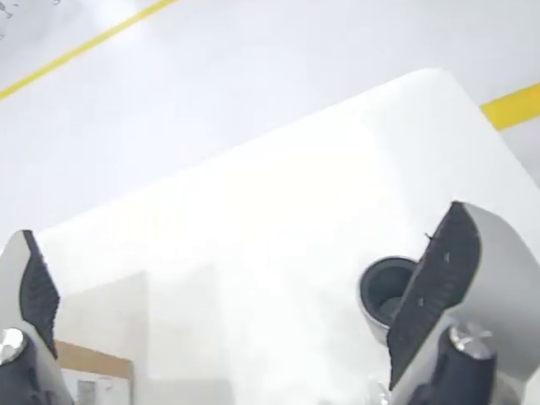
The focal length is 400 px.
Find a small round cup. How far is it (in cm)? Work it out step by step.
Location: (383, 291)
Endpoints: (369, 324), (393, 256)
Size in pixels = √((393 − 369)² + (324 − 256)²) = 72 px
Actual size ≈ 4.8 cm
Distance from the camera = focal length × actual size / size in pixels = 400 × 4.8 / 72 = 26.7 cm
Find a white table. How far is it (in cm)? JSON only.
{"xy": [262, 181], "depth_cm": 42.8}
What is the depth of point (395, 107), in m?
0.403
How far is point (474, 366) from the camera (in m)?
0.067
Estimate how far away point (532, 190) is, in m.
0.310
